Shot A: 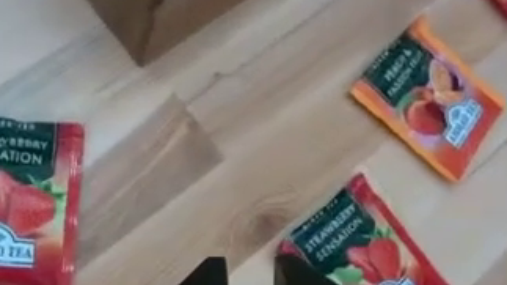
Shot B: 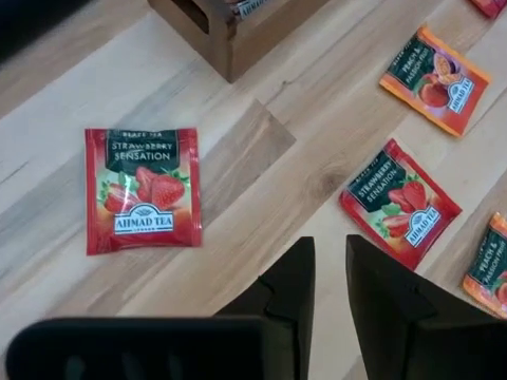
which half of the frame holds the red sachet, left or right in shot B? Left.
